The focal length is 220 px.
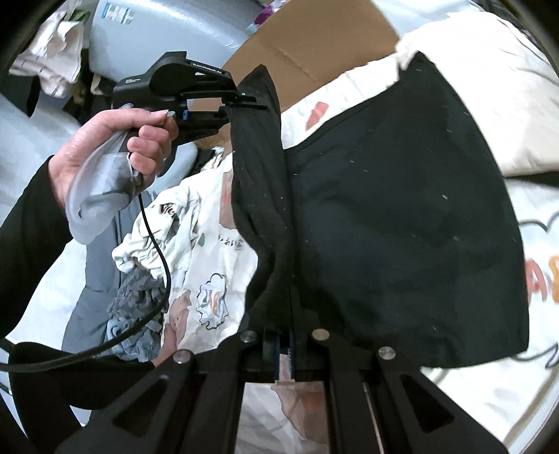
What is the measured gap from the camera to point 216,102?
0.592 metres

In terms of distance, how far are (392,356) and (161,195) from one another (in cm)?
77.9

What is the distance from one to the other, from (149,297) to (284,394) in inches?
24.04

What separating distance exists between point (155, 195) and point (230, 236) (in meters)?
0.527

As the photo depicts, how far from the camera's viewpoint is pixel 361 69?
29.7 centimetres

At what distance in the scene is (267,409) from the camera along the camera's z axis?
8.98 inches

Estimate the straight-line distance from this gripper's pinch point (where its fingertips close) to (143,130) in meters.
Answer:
0.200

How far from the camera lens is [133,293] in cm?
60.1

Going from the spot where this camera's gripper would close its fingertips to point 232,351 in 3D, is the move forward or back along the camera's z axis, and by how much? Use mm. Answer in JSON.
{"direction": "back", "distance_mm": 58}

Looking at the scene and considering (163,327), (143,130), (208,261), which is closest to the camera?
(143,130)

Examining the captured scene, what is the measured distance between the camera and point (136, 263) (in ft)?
2.121

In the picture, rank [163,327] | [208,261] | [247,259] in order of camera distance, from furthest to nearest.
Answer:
[163,327] > [208,261] > [247,259]

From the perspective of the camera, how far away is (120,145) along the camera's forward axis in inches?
6.15

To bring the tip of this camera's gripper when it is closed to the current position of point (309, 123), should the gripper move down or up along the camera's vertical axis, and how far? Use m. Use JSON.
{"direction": "up", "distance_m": 0.264}

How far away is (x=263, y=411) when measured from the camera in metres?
0.231

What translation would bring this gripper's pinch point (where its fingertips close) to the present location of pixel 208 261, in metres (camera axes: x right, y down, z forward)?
(-0.180, 0.020, 0.371)

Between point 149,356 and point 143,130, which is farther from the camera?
point 149,356

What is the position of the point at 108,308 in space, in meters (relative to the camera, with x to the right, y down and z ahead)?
(-0.669, 0.270, 0.591)

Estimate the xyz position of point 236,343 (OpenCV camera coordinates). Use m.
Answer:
(-0.018, 0.041, 0.076)

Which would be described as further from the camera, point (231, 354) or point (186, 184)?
point (186, 184)

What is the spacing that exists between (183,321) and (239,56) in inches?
27.73

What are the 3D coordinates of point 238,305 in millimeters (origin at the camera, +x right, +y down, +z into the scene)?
(-74, 115, 347)

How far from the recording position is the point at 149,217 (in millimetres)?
605

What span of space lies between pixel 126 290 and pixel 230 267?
535 millimetres

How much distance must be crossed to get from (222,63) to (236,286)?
1.942ft

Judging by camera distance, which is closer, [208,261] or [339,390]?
[339,390]

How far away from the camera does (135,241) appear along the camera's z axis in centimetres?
58.4
